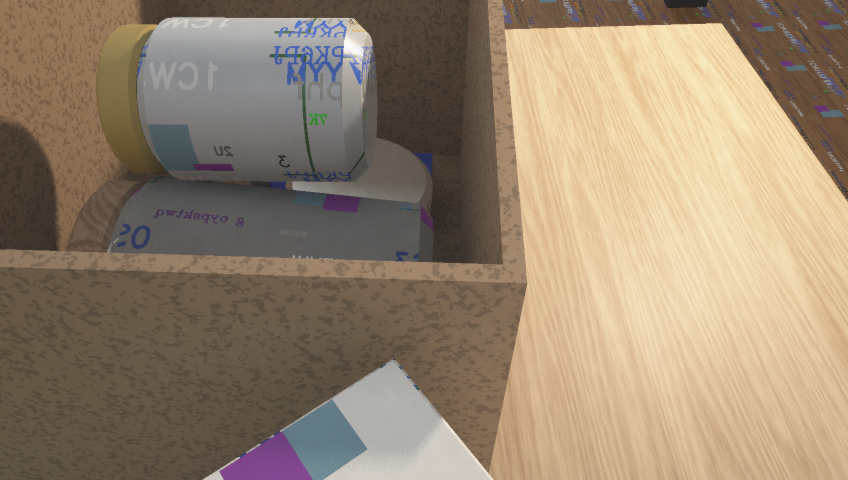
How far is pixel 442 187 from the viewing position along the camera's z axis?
478mm

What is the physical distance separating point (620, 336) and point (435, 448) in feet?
0.940

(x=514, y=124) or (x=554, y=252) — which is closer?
(x=554, y=252)

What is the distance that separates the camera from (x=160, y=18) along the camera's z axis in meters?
0.387

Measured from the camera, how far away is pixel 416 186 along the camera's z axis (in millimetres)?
364

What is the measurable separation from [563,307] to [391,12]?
8.74 inches

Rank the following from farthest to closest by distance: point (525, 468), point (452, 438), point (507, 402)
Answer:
point (507, 402) > point (525, 468) > point (452, 438)

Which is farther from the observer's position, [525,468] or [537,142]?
[537,142]

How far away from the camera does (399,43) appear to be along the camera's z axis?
0.430 m

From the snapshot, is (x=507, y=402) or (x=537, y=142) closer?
(x=507, y=402)

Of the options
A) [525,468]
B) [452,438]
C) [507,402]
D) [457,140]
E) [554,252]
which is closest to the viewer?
[452,438]

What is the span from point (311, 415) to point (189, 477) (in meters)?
0.132

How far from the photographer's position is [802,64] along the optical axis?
2128 mm

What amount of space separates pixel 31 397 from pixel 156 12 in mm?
266

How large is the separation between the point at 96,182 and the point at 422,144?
0.244 meters

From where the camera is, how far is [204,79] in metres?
0.225

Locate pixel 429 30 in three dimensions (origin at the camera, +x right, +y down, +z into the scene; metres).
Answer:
(0.004, -0.140, 0.421)

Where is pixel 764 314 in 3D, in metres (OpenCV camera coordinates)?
(0.218, 0.048, 0.405)

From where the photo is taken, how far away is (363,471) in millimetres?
131

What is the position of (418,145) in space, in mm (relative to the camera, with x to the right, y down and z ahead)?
(-4, -74, 496)

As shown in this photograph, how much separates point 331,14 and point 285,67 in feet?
0.689

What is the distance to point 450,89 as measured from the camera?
1.495ft

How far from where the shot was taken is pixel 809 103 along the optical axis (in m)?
1.984
